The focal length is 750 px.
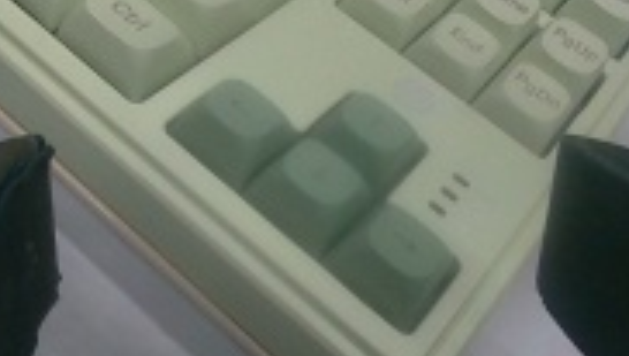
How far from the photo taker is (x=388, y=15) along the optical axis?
168 mm

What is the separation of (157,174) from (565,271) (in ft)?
0.23

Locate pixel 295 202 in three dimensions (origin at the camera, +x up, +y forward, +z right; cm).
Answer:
(-0.4, 13.1, -0.4)

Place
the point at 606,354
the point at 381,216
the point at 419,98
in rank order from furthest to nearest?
the point at 419,98, the point at 381,216, the point at 606,354

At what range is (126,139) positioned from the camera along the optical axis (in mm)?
134

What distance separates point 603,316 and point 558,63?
0.10 metres

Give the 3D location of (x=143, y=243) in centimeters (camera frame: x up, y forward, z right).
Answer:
(-1.2, 13.8, -3.2)

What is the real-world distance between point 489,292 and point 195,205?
56 mm

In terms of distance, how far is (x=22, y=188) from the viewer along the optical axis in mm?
82

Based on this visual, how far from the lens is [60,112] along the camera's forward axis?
13.5 centimetres

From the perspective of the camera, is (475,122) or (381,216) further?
(475,122)

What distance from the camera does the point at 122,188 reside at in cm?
13.5

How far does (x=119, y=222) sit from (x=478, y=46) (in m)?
0.09

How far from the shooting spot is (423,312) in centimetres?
13.1

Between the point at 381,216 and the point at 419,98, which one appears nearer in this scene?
the point at 381,216

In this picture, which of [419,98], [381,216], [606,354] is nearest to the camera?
[606,354]

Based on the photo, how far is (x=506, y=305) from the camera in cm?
17.1

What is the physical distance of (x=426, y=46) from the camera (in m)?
0.17

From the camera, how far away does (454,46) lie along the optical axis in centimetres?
16.7

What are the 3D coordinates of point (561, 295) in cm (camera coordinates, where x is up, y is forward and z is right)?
(-1.4, 9.6, 3.0)

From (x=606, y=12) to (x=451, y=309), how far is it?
0.310 ft

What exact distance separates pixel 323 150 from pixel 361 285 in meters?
0.03
